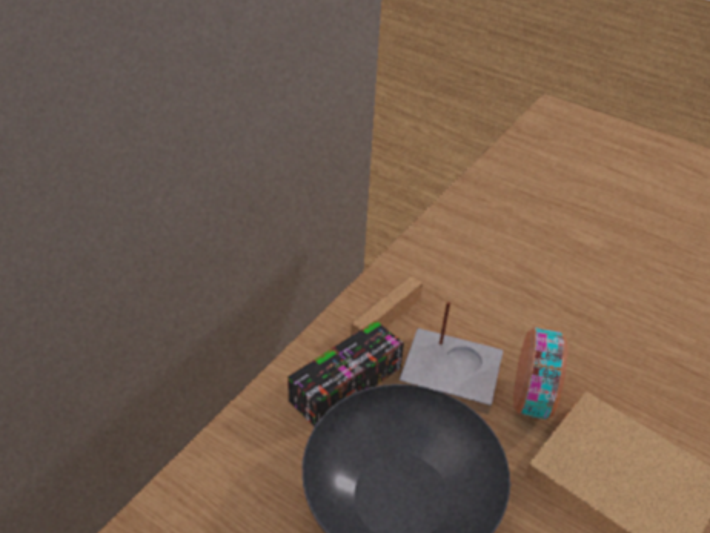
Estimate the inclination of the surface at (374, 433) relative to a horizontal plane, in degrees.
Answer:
Around 33°
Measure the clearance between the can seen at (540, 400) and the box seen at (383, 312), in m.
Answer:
Around 0.137 m
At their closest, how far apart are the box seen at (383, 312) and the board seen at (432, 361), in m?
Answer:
Around 0.033 m
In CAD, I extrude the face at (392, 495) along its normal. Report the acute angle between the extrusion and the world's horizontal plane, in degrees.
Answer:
Around 90°
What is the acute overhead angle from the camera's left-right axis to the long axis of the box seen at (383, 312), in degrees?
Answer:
Around 48°
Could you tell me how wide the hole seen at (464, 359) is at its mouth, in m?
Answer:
Around 0.038 m
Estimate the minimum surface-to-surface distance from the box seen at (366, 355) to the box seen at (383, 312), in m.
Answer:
Around 0.005 m
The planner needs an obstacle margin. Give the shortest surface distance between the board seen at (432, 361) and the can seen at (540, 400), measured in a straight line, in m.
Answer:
Around 0.018 m
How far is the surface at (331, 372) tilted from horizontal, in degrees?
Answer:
Around 0°
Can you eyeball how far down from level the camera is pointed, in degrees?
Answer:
Around 42°
